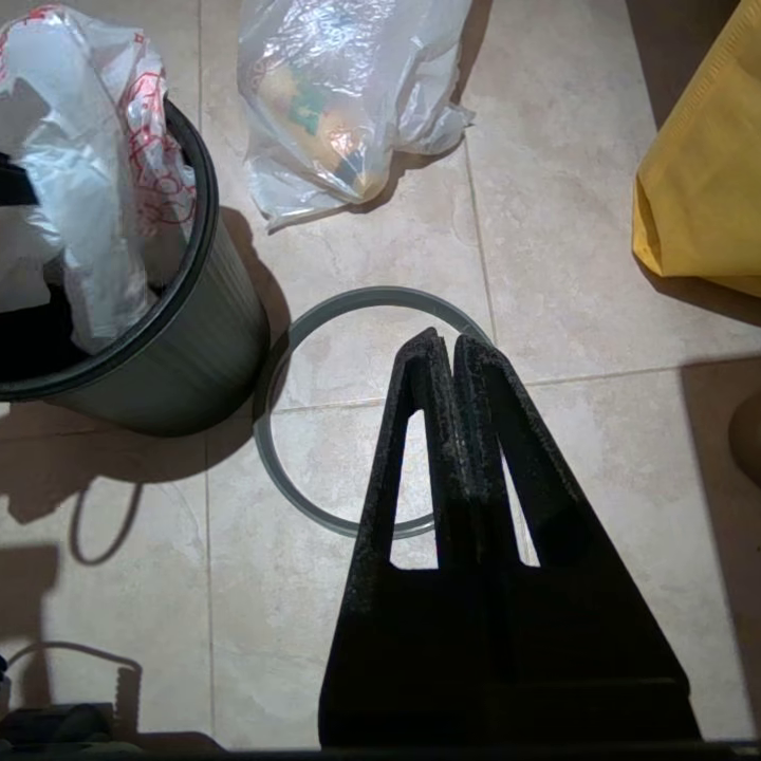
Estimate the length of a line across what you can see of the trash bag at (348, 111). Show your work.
Real size ~ 22.9 cm
Opposite edges: (247, 115), (465, 108)
Size in the image = sqrt((465 - 247)**2 + (115 - 108)**2) = 218 px
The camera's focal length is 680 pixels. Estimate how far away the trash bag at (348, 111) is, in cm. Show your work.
Distance = focal length * real size / size in the image = 680 * 22.9 / 218 = 71.4 cm
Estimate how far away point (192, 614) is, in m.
0.64
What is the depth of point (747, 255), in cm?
58.4
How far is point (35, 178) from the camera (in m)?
0.38
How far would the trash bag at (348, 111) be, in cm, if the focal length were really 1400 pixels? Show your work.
Distance = focal length * real size / size in the image = 1400 * 22.9 / 218 = 147.1 cm
